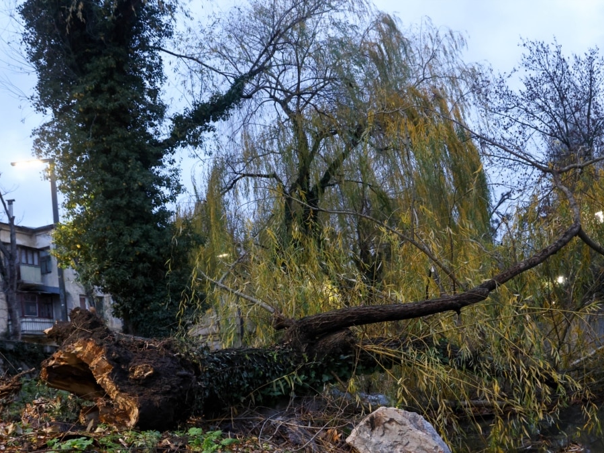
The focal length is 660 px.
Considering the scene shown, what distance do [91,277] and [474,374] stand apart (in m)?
8.12

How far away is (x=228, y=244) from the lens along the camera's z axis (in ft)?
27.2

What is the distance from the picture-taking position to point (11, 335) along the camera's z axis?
42.5ft

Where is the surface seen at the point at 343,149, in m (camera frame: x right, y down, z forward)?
(0.61, -1.13, 9.56)

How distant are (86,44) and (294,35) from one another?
13.4ft

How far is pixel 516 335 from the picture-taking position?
19.4 feet

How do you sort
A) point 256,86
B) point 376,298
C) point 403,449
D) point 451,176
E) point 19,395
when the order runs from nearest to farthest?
point 403,449 < point 19,395 < point 376,298 < point 451,176 < point 256,86

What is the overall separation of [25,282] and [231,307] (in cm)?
2938

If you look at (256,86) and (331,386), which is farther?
(256,86)

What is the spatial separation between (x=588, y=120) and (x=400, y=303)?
13500mm

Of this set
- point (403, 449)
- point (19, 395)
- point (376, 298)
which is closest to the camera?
point (403, 449)

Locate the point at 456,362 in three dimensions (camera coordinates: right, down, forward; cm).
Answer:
(144, 127, 609)

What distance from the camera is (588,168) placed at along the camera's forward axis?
7436mm

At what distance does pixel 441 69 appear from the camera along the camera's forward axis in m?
10.3

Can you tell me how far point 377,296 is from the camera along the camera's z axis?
6.78m

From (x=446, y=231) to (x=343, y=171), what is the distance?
2554 mm

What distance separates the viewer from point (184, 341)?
519 cm

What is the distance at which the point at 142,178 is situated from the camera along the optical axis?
12.0 meters

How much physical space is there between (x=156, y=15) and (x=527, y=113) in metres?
9.97

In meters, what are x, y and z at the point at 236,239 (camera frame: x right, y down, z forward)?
(-0.85, 0.17, 8.56)

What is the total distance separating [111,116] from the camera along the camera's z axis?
12.5m

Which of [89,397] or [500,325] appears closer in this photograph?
[89,397]

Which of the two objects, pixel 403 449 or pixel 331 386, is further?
pixel 331 386
